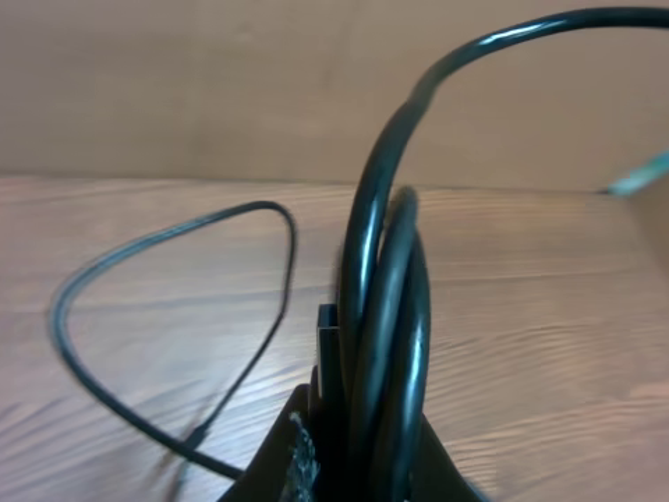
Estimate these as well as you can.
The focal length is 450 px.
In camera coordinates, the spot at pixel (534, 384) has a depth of sixty-three centimetres.
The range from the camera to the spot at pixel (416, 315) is seven centimetres.
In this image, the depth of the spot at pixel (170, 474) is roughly forty-four centimetres.
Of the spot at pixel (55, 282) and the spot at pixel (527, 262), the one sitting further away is the spot at pixel (527, 262).
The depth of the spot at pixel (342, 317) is eight centimetres.
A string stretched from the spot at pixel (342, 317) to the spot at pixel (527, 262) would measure seventy-four centimetres.
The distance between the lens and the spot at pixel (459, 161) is sixty-nine centimetres.
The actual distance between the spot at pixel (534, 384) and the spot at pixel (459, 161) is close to thirty-five centimetres.
